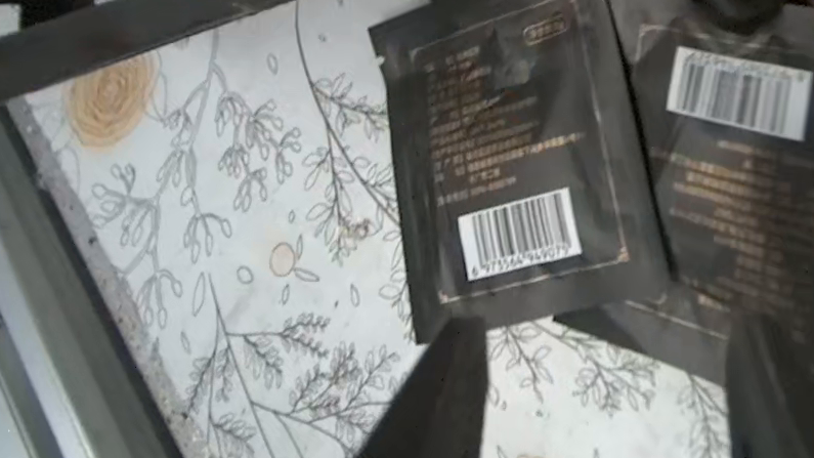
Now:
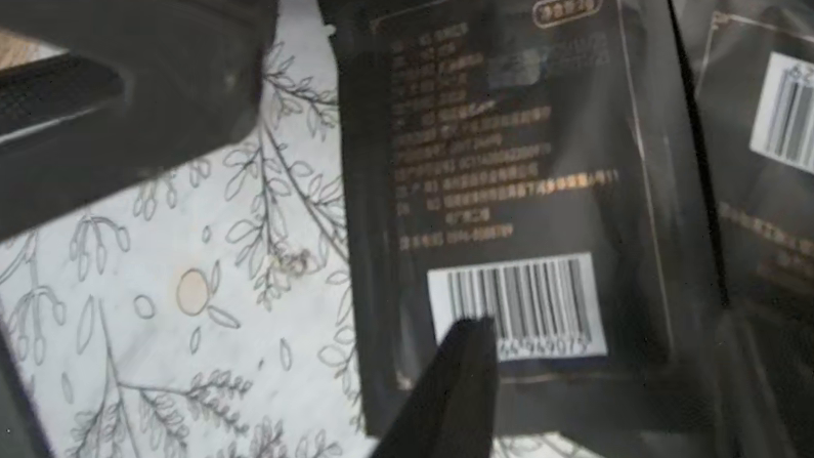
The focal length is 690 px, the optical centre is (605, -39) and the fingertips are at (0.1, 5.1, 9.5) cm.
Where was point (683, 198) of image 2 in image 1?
[626, 146]
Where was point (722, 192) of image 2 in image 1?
[650, 139]
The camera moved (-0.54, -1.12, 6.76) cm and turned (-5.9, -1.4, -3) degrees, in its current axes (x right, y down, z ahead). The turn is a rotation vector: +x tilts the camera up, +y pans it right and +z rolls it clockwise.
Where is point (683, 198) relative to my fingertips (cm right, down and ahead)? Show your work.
Match in image 1: (626, 146)
Lens distortion: small
Corrected for the turn = (626, 146) rotated by (5.9, 1.4, 3) degrees = (635, 73)
Disparity in y = 73 − 198 = -125 px
Pixels from centre = 73 − (-39) = 112 px
Depth = (focal length × move down − pixels from centre × move ahead) / disparity = (690 × (-1.12) − 112 × 6.76) / (-125) = (-772.8 − 757.12) / (-125) = -1529.92 / (-125) = 12.2 cm
Right of the camera ≈ 1.4 cm
Down from the camera ≈ 3.9 cm
Offset = (right, down, depth) − fingertips = (1.4, 3.9, 12.2) − (0.1, 5.1, 9.5) = (1.3, -1.2, 2.7) cm
Would closing now pinch that exact spot? no
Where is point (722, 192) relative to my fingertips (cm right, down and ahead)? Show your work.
Match in image 1: (650, 139)
Lens distortion: small
Corrected for the turn = (650, 139) rotated by (5.9, 1.4, 3) degrees = (658, 68)
Disparity in y = 68 − 192 = -124 px
Pixels from centre = 68 − (-39) = 107 px
Depth = (focal length × move down − pixels from centre × move ahead) / disparity = (690 × (-1.12) − 107 × 6.76) / (-124) = (-772.8 − 723.32) / (-124) = -1496.12 / (-124) = 12.1 cm
Right of the camera ≈ 2.0 cm
Down from the camera ≈ 3.8 cm
Offset = (right, down, depth) − fingertips = (2.0, 3.8, 12.1) − (0.1, 5.1, 9.5) = (1.9, -1.3, 2.6) cm
Would closing now pinch that exact spot? no
